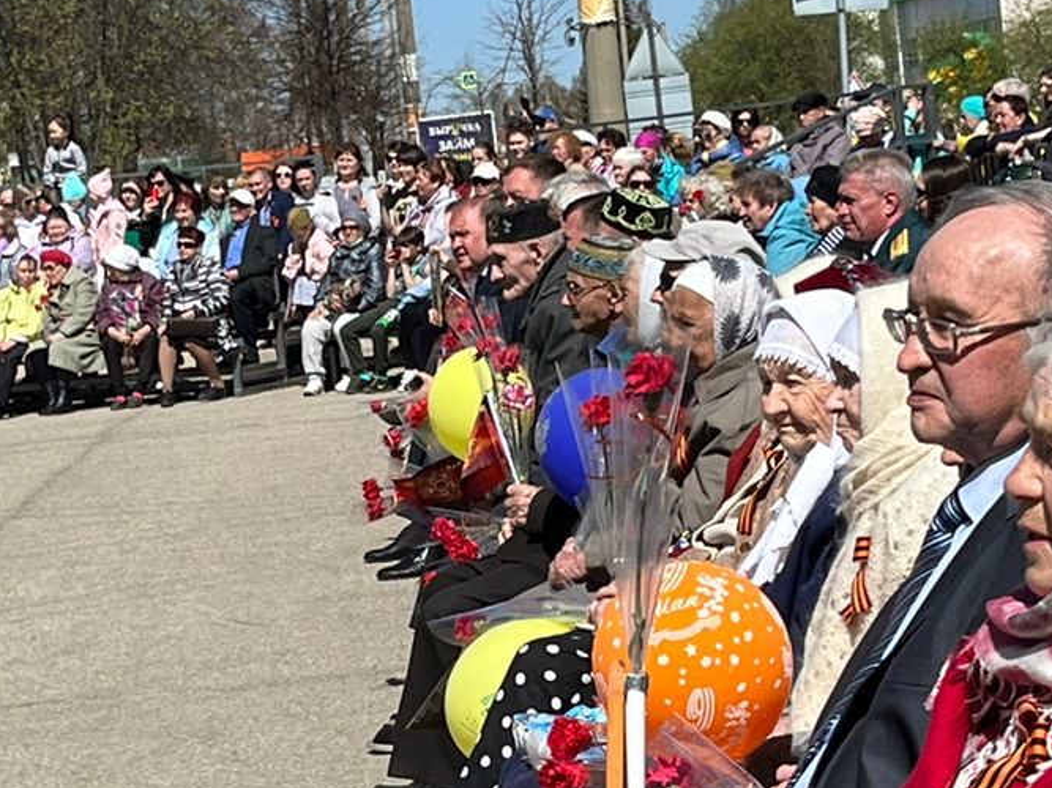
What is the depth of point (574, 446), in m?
7.152
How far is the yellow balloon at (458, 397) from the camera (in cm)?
905.5
